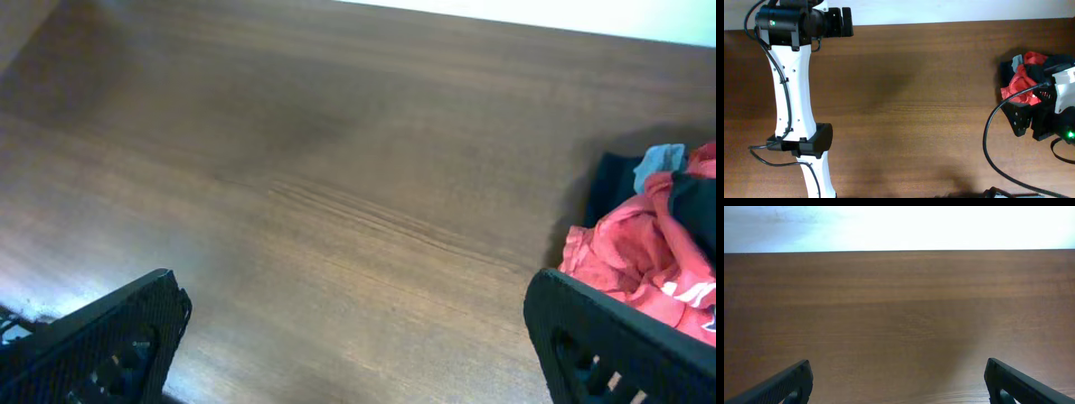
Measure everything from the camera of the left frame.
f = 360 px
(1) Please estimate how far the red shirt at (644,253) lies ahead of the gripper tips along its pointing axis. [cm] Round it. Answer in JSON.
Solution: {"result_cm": 25}
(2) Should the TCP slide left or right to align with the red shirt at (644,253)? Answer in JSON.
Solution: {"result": "right"}
